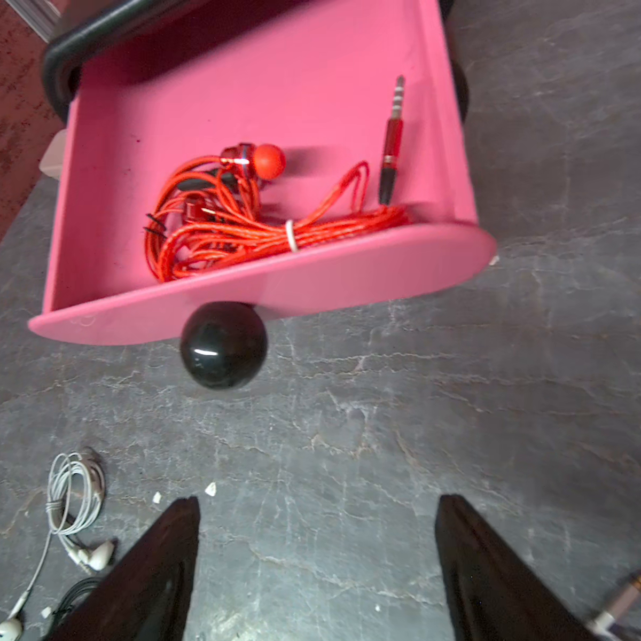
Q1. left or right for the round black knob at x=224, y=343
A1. left

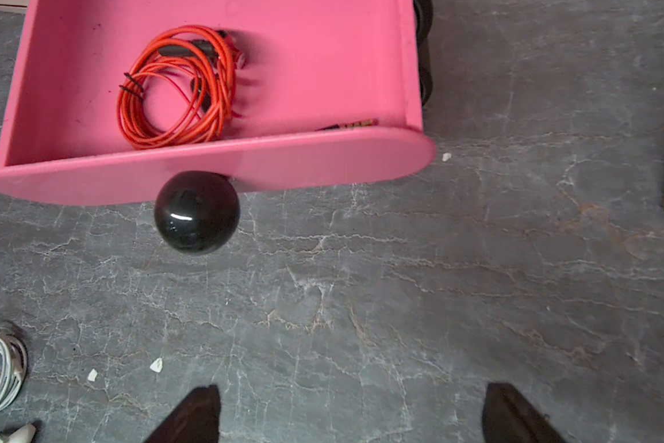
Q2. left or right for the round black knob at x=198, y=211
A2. left

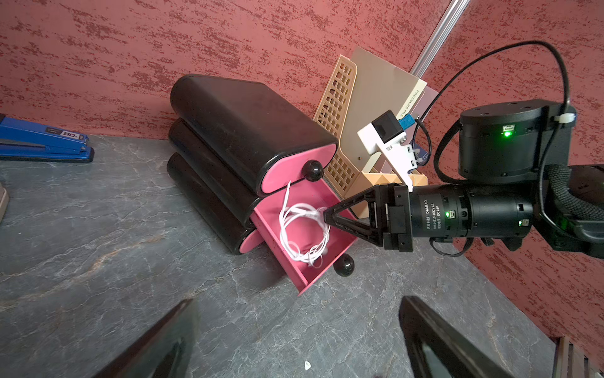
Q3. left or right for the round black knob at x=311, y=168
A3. right

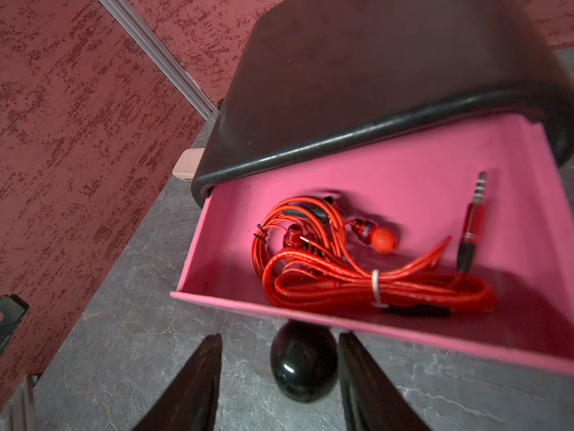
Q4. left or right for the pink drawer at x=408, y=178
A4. right

